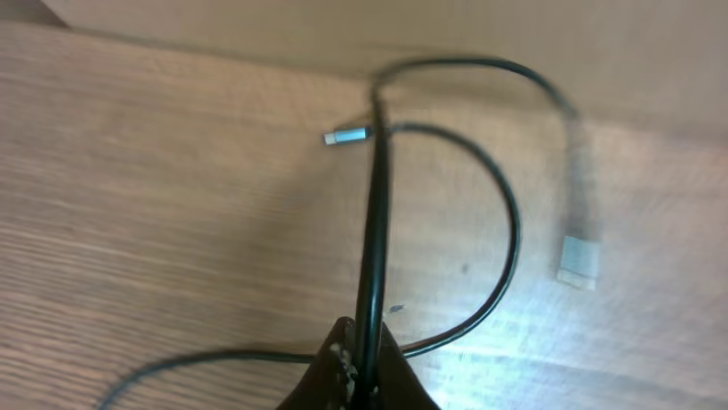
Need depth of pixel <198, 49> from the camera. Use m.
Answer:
Close to 0.288m.
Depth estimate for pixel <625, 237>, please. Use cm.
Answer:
Around 23.6cm.
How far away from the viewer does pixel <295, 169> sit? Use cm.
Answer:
Pixel <295, 169> sits about 25.7cm away.
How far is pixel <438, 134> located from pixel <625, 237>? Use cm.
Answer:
Around 13.8cm, point to point.
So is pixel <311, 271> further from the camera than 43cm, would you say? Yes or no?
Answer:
no
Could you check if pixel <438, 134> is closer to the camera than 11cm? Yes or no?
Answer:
no
